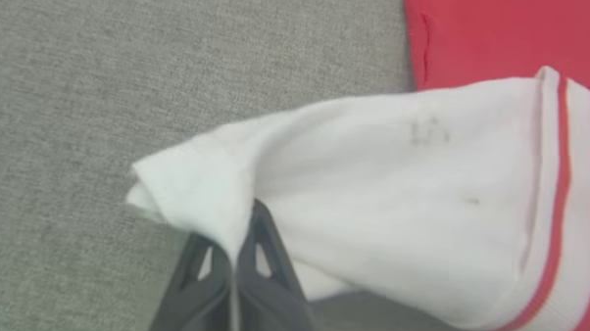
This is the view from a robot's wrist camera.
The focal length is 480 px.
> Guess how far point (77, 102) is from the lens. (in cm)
Close to 16.0 cm.
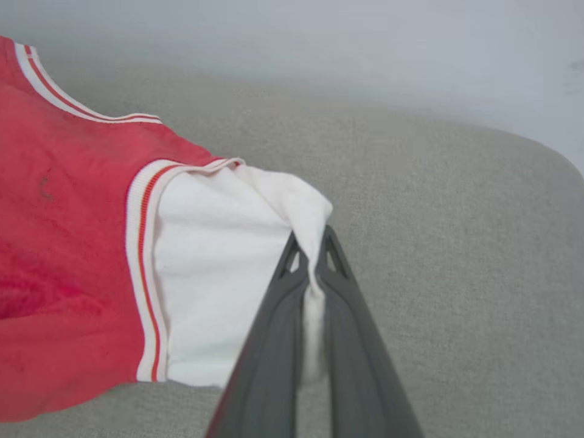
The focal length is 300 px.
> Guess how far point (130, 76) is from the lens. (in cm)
Close to 36.3 cm.
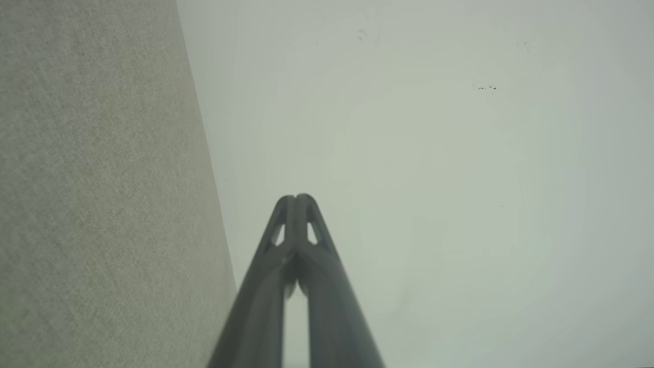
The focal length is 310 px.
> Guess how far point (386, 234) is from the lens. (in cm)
Close to 81.6 cm.
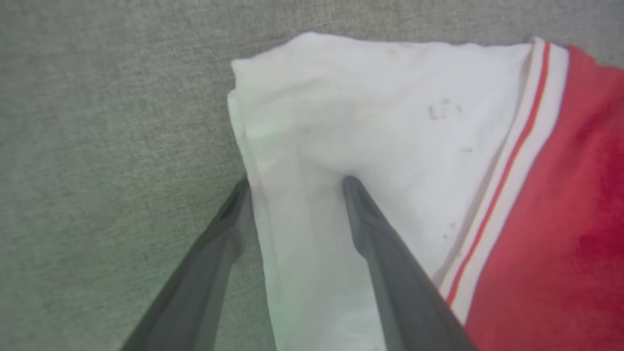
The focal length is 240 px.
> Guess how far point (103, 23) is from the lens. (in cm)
Close to 7.7 cm.
